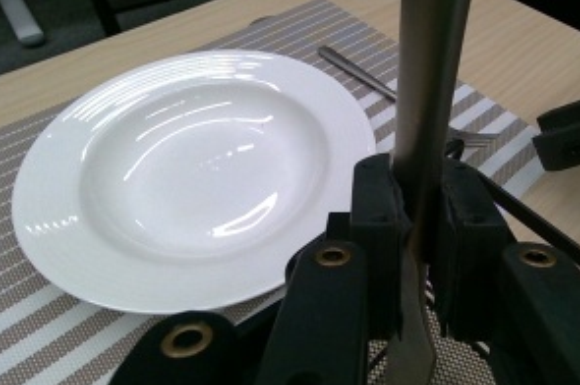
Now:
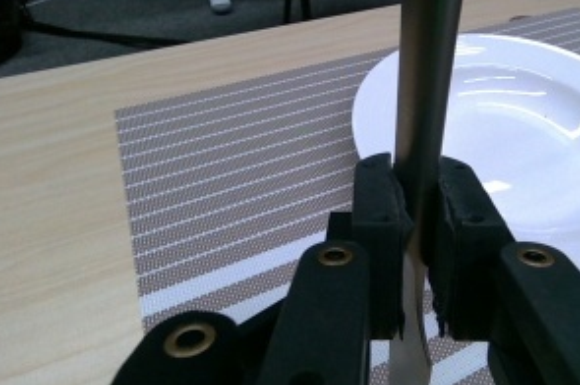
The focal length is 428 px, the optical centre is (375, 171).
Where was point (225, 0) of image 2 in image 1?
[34, 31]
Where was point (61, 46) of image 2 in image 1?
out of view
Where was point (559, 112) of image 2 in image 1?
[272, 118]
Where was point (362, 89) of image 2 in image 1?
[32, 148]
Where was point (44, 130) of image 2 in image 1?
out of view
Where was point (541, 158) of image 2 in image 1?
[250, 169]
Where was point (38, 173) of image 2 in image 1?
out of view
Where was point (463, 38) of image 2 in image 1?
[164, 63]
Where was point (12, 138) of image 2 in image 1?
out of view
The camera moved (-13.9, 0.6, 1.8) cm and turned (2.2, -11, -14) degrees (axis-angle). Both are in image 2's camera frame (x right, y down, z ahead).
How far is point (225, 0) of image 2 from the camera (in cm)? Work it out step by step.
Same point in image 1: (34, 31)
Lens distortion: small
With the camera's turn undone = (34, 31) rotated by (-2.2, 11, 14) degrees = (189, 4)
Disparity in x = 189 - 225 = -36 px
Pixels from centre = 189 - 375 = -186 px
Depth = (focal length × move right - pixels from centre × move ahead) / disparity = (428 × (-13.9) - (-186) × 1.8) / (-36) = (-5949.2 - (-334.8)) / (-36) = -5614.4 / (-36) = 156.0 cm
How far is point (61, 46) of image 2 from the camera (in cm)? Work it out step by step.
Same point in image 1: out of view, so can't triangulate
Depth by eye ≈ 135.3 cm
